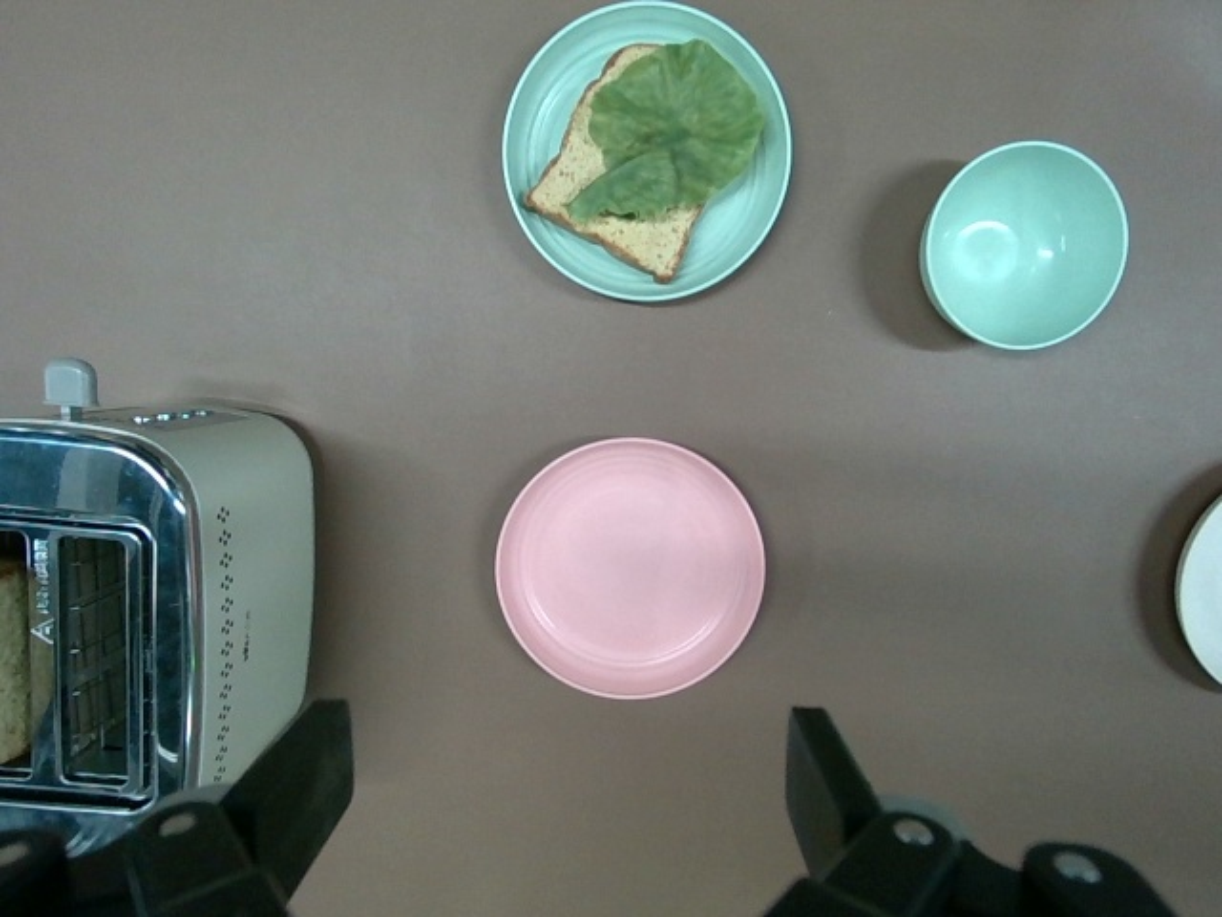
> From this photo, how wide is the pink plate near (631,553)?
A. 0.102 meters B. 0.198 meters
B
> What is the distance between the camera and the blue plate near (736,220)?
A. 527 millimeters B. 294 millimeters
A
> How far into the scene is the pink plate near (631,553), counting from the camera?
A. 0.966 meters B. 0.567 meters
B
